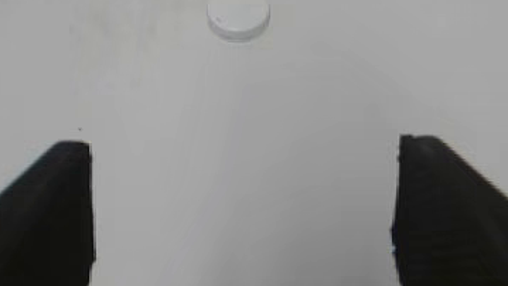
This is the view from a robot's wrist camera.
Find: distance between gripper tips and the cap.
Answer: 320 mm
